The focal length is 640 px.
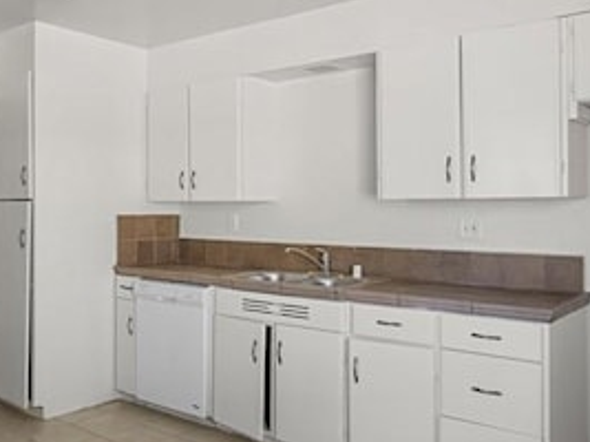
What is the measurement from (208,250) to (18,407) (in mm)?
1590

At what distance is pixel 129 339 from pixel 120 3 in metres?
2.08

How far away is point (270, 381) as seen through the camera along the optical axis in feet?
11.3

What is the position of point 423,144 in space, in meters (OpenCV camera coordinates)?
(0.61, -0.38, 3.21)

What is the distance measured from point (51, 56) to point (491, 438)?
3.16 meters

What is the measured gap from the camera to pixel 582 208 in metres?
3.08

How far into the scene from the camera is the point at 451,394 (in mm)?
2853

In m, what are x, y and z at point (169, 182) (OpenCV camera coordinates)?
(-0.86, -0.26, 4.29)

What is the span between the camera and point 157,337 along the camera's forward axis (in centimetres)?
391

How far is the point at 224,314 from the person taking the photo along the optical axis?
3.64 meters

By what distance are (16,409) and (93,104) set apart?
6.64 ft

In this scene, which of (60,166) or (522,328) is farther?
(60,166)

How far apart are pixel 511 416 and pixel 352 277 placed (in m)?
1.24

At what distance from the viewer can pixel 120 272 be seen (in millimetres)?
4159

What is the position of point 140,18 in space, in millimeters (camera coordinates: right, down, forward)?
(-933, -1210, 3746)

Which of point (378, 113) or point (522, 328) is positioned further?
point (378, 113)

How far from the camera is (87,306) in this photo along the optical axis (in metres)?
4.04

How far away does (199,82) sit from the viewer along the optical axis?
13.5 ft

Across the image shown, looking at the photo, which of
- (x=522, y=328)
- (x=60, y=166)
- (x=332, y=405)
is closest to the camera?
(x=522, y=328)

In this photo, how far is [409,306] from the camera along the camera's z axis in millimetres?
2962

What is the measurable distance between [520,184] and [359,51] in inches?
43.8

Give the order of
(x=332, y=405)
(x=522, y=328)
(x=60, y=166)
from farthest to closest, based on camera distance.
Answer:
(x=60, y=166) → (x=332, y=405) → (x=522, y=328)
